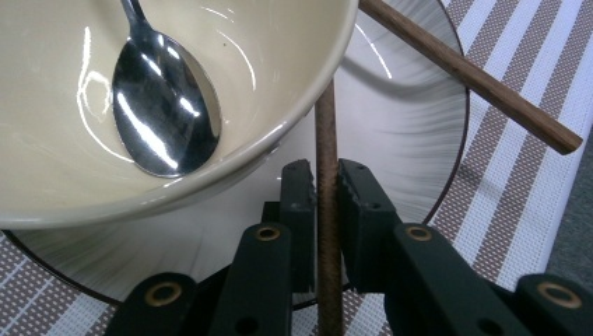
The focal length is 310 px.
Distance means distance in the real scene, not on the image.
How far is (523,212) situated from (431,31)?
9.2 cm

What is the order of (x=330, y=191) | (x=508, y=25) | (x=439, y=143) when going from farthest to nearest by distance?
(x=508, y=25) → (x=439, y=143) → (x=330, y=191)

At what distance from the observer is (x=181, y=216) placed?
0.376 ft

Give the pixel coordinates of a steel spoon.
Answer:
[164,114]

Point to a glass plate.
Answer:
[411,147]

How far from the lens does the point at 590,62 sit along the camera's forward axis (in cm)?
17.1

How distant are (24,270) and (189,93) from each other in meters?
0.091

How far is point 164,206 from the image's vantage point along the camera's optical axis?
0.054 m

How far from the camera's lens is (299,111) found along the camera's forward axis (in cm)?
5.9

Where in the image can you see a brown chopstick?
(325,133)

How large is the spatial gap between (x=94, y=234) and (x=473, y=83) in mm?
142

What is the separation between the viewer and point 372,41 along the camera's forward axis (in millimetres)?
144

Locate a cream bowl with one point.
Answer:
(62,174)

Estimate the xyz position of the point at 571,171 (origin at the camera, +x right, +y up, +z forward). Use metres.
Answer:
(0.136, -0.002, 0.148)

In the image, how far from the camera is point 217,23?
0.130 metres

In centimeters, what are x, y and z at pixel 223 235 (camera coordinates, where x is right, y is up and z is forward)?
(-2.7, -2.6, 11.4)

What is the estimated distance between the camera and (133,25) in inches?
3.69

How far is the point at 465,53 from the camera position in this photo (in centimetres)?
16.4

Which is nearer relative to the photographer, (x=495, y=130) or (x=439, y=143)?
(x=439, y=143)

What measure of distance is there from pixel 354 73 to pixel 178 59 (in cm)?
7.8

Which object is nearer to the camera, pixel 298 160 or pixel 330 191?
pixel 330 191
